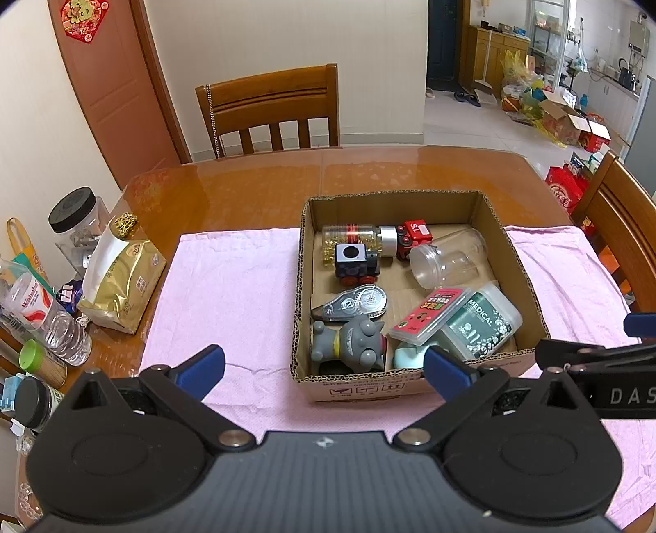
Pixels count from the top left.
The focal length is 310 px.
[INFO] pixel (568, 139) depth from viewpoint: 81.7 inches
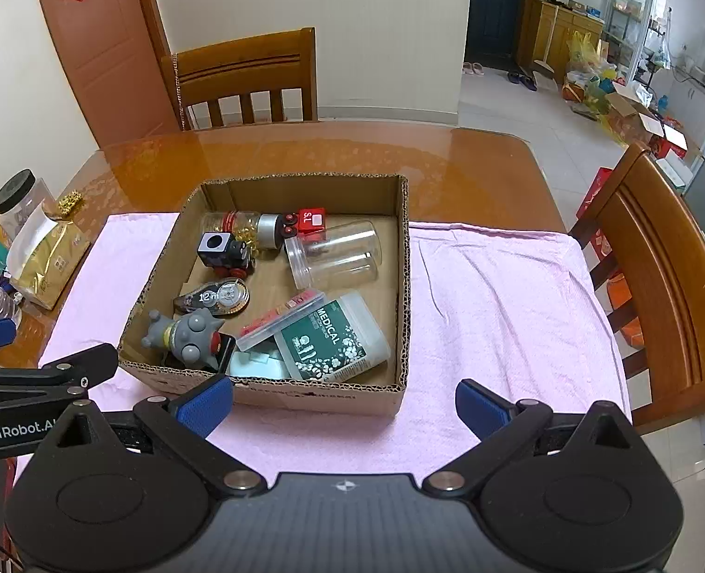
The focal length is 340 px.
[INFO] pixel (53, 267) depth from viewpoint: 14.4 inches
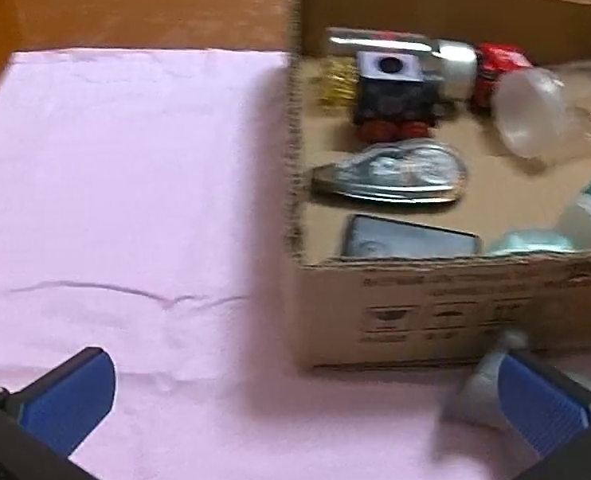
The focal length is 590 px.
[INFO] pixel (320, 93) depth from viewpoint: 14.8 inches
